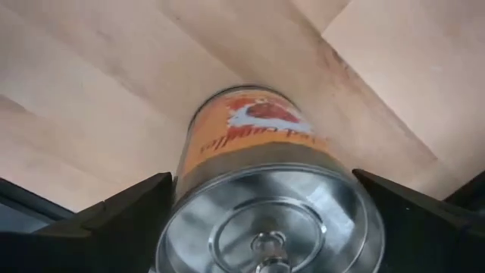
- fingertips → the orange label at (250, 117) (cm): 2.9
